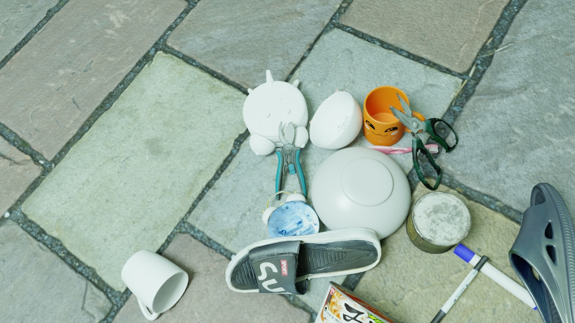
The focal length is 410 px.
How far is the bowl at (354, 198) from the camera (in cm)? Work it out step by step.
Edge pixels: (310, 192), (411, 192)
Real size across the line of sight ≈ 17.3 cm
Apparent size = 411 - 310 = 101 px
Distance from the camera = focal length × real size / apparent size = 410 × 17.3 / 101 = 70.2 cm
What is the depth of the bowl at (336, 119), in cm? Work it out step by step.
Edge pixels: (337, 90), (337, 149)
Real size across the line of sight ≈ 11.1 cm
Apparent size = 149 - 90 = 59 px
Distance from the camera = focal length × real size / apparent size = 410 × 11.1 / 59 = 77.1 cm
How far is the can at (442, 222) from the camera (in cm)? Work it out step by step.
Edge pixels: (406, 222), (471, 222)
Real size across the line of sight ≈ 10.7 cm
Apparent size = 471 - 406 = 65 px
Distance from the camera = focal length × real size / apparent size = 410 × 10.7 / 65 = 67.5 cm
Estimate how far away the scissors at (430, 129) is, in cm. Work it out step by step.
Edge pixels: (396, 93), (435, 190)
Real size across the line of sight ≈ 17.7 cm
Apparent size = √((435 - 396)² + (190 - 93)²) = 105 px
Distance from the camera = focal length × real size / apparent size = 410 × 17.7 / 105 = 69.1 cm
